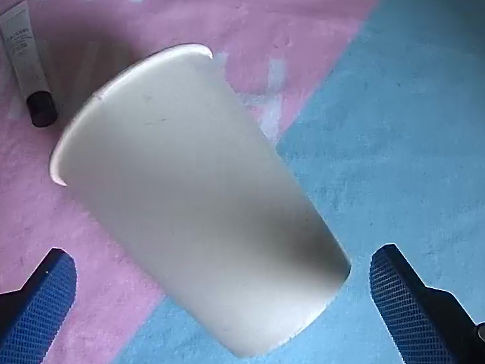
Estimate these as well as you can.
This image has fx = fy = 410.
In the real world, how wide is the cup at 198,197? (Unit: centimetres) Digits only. 5.6
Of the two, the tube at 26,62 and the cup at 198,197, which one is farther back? tube
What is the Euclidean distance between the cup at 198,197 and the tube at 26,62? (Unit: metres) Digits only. 0.132
